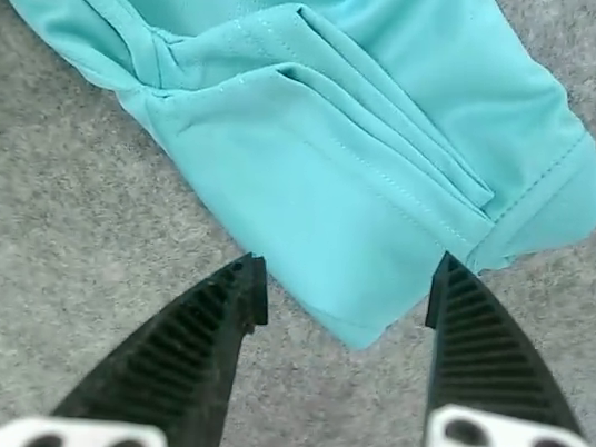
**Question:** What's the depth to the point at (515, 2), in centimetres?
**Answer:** Depth: 18.3 cm.

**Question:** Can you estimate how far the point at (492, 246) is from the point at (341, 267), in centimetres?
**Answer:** Just about 5.9 cm.

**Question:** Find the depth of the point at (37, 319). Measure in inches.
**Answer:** I'd say 8.6 in.

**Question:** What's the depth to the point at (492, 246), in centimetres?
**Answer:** It's about 19.1 cm away.

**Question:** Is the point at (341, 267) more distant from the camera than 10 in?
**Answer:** no

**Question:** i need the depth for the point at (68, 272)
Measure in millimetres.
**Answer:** About 211 mm from the camera.

